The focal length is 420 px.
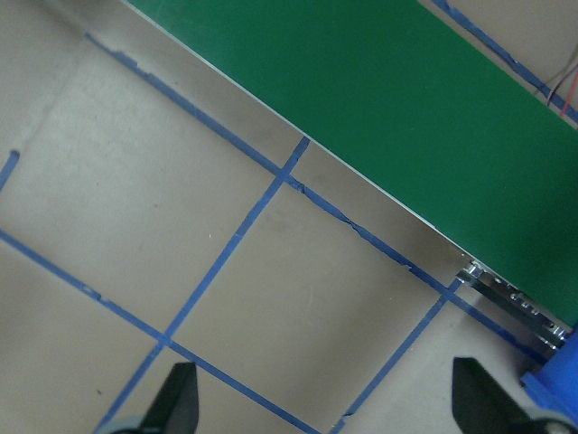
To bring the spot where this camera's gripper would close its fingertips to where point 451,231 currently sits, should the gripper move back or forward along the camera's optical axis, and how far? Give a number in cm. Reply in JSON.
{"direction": "forward", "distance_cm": 24.1}

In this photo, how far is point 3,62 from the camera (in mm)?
439

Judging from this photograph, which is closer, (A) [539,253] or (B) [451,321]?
(A) [539,253]

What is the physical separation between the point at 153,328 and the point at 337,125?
0.319m

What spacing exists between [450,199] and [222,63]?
0.242 metres

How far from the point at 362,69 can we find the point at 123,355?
16.52 inches

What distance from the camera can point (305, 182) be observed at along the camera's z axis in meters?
0.465

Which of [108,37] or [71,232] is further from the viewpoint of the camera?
[71,232]

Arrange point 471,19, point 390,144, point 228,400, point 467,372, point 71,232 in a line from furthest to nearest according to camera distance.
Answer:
point 228,400
point 71,232
point 471,19
point 390,144
point 467,372

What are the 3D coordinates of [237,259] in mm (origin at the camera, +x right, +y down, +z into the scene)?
(-61, 49, 482)

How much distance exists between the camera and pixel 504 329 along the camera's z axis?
50.1 centimetres

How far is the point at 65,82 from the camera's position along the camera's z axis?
44.3 cm

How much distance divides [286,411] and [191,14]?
0.452 meters

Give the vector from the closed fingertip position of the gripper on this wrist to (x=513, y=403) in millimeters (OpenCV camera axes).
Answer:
(49, -7, -47)

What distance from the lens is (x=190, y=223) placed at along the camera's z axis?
474mm

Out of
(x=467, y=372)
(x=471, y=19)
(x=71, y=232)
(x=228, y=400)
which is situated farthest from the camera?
(x=228, y=400)

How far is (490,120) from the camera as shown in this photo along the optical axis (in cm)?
38.3

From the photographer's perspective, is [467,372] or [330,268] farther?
[330,268]

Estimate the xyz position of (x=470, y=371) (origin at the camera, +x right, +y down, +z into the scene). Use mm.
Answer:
(57, 49, 132)

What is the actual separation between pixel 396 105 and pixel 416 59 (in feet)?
0.140

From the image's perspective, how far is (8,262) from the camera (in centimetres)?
48.1

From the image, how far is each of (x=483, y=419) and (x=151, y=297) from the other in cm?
43.1

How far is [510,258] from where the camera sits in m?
0.408

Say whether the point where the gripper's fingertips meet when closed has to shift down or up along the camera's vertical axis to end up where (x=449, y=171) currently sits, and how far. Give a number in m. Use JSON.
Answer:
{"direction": "up", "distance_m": 0.100}

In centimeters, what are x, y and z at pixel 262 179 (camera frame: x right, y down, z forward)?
(-3.2, -4.2, 46.4)

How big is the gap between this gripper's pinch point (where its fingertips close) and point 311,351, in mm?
360

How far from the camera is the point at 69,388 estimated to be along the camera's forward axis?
0.512 m
